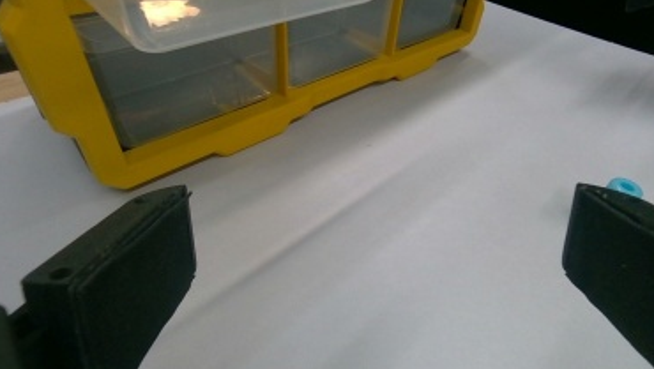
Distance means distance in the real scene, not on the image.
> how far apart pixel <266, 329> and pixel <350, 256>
6.0 cm.
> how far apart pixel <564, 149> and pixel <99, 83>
32.7 cm.
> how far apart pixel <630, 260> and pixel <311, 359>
13.8 cm.
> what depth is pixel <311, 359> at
17.5 cm.
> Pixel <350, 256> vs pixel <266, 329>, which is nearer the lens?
Pixel <266, 329>.
